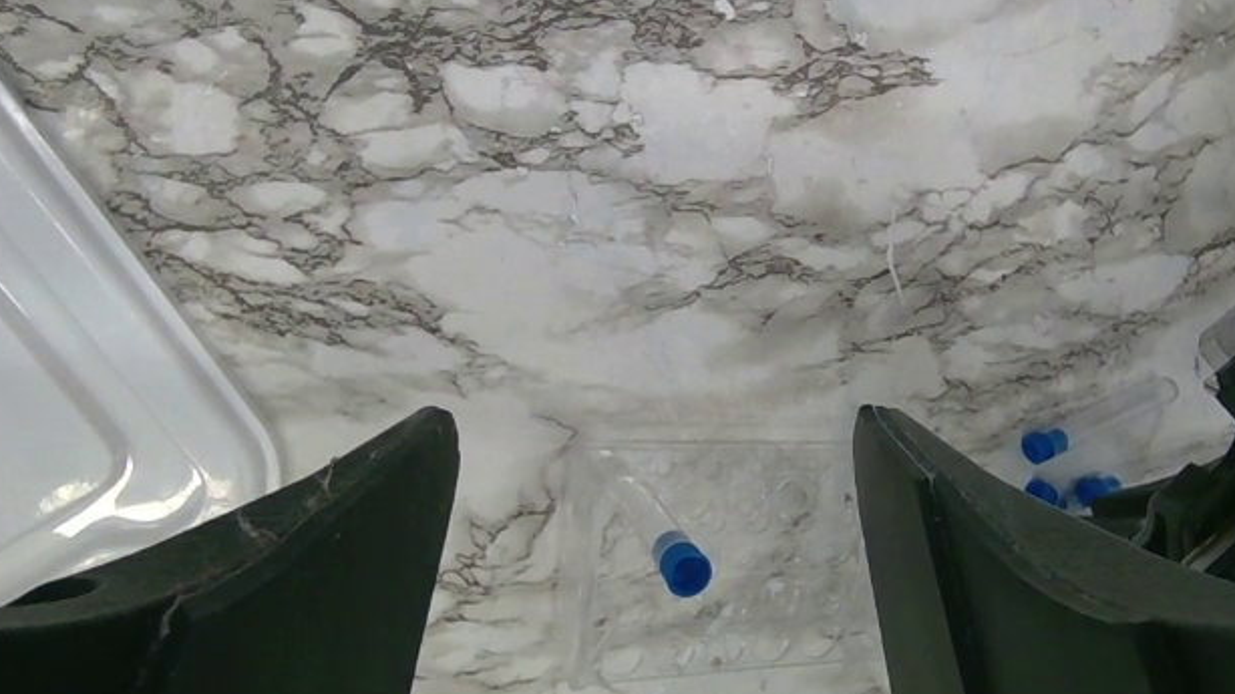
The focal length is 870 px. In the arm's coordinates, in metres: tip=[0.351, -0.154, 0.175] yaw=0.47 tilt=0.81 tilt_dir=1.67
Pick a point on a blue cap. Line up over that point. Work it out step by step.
Blue cap: pixel (684, 566)
Going straight down, the gripper lands at: (511, 313)
Error right in the image ≈ 0.032 m
Error up in the image ≈ -0.061 m
Image right, in the arm's axes = (cos(yaw), sin(yaw)) = (cos(0.47), sin(0.47)) = (0.892, 0.453)
Image up, in the arm's axes = (-sin(yaw), cos(yaw)) = (-0.453, 0.892)
Move = error right · image right + error up · image up = 0.032 · (0.892, 0.453) + (-0.061) · (-0.453, 0.892) = (0.056, -0.040) m
Target = tip + move = (0.351, -0.154) + (0.056, -0.040) = (0.407, -0.194) m
Distance to move = √(0.056² + (-0.040)²) = 0.069 m
Lined up to begin with (within 0.02 m)? 0.069 ≥ 0.02, so no
